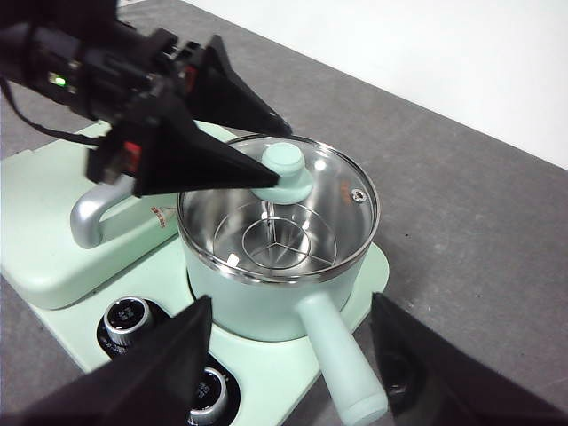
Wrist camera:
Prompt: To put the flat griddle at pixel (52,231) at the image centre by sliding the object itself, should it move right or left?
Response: Right

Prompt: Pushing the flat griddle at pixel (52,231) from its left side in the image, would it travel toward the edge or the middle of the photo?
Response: The middle

